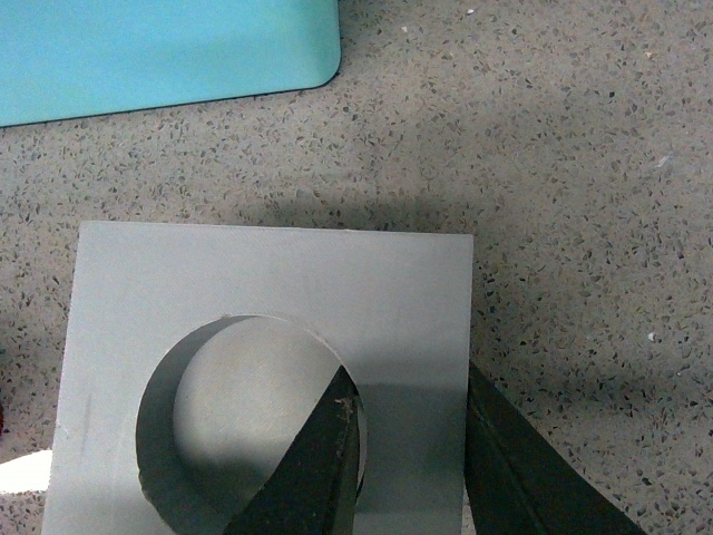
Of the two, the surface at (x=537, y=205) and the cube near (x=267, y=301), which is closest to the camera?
cube near (x=267, y=301)
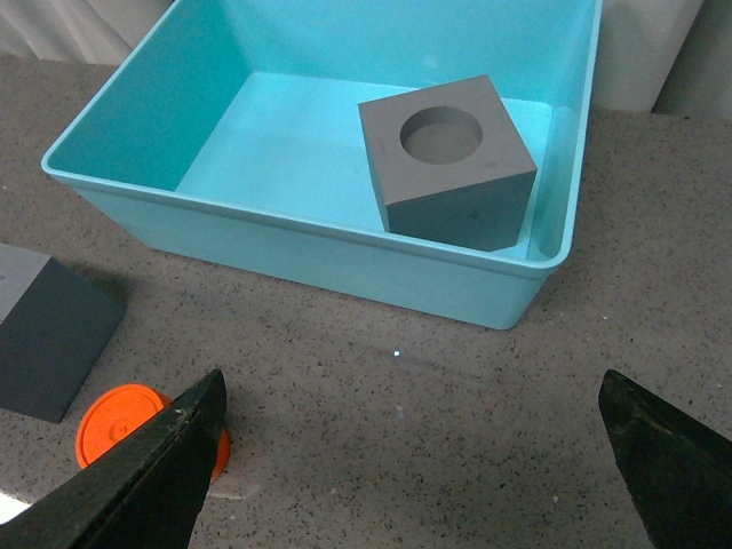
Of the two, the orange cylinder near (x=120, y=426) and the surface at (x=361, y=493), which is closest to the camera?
orange cylinder near (x=120, y=426)
